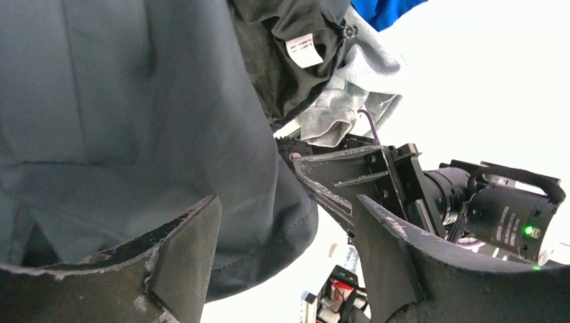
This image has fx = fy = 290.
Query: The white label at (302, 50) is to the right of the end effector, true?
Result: Yes.
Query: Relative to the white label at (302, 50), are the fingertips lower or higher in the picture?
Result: Lower.
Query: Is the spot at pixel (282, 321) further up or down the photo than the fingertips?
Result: Down.
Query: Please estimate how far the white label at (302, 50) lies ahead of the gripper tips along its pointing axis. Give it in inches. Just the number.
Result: 10.0
